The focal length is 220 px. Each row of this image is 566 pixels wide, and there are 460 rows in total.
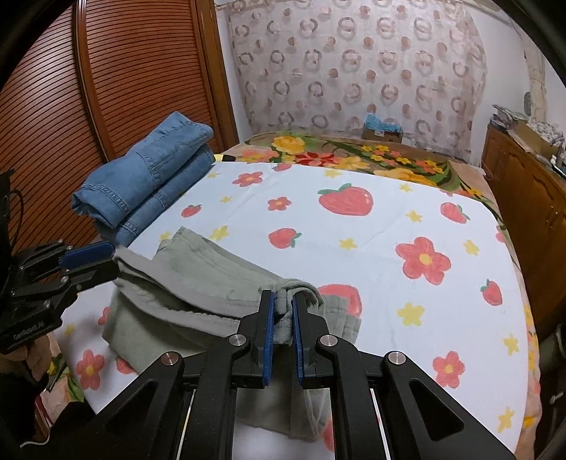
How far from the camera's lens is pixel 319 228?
0.289 metres

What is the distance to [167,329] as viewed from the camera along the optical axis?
170mm

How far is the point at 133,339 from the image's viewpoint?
0.157m

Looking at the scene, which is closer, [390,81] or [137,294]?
[137,294]

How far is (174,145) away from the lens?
0.364 meters

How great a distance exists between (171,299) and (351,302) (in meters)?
0.164

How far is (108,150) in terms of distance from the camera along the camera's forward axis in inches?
24.89

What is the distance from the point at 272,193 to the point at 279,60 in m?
1.915

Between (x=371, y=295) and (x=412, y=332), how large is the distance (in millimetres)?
58

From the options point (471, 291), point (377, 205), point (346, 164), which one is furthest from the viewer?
point (346, 164)

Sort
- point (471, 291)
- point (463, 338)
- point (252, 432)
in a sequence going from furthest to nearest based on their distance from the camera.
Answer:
point (471, 291), point (463, 338), point (252, 432)

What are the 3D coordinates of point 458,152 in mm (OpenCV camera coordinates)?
(1513, -698, 1430)

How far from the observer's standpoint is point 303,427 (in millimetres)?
113

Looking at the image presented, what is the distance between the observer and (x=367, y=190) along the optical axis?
341 mm

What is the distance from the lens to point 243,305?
5.39 inches

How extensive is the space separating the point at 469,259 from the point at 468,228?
0.067 m

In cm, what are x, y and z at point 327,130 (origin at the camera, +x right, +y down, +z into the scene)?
(40.8, -91.8, 192.4)

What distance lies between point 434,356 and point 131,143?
107.5 cm

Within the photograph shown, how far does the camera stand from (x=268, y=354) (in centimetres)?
7.2

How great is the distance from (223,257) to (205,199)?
0.173 metres

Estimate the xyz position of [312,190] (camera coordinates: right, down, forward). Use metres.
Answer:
(0.047, -0.063, 0.356)

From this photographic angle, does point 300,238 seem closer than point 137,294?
No

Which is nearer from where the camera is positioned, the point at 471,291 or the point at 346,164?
the point at 471,291
